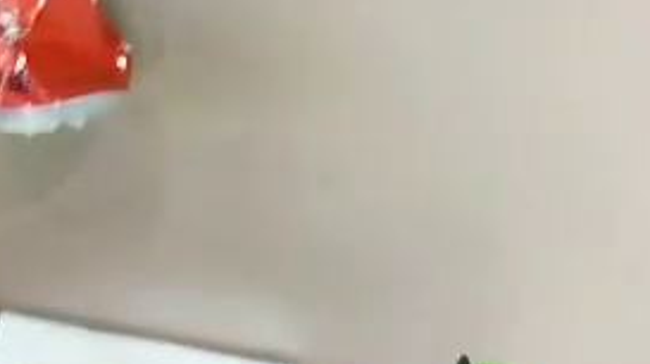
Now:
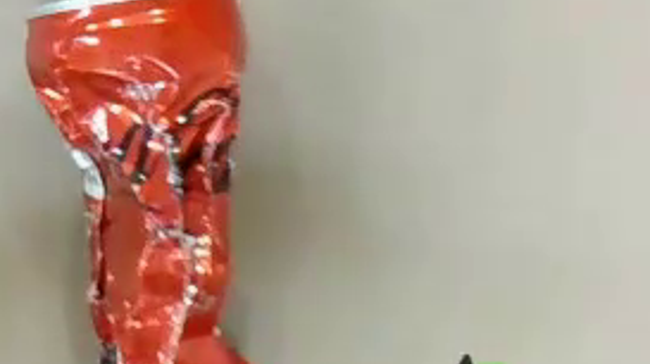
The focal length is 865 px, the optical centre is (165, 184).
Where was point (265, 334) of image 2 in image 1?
[145, 25]
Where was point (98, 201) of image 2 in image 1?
out of view
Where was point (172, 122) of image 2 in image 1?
out of view
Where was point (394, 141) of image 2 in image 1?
out of view
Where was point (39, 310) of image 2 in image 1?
out of view
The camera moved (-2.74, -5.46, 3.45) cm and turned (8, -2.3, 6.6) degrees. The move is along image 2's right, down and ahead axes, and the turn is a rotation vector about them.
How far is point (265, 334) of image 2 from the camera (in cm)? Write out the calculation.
Match in image 1: (145, 25)
Lens distortion: small
Without the rotation = (145, 25) rotated by (-8, 2.3, -6.6) degrees = (169, 149)
Disparity in y = 149 - 334 = -185 px
Pixels from centre = 149 - 184 = -35 px
Depth = (focal length * move down - pixels from centre * move ahead) / disparity = (865 * (-5.46) - (-35) * 3.45) / (-185) = (-4722.9 - (-120.75)) / (-185) = -4602.15 / (-185) = 24.9 cm
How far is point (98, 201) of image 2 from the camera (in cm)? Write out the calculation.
Match in image 1: out of view, so can't triangulate
Depth by eye: about 20.6 cm
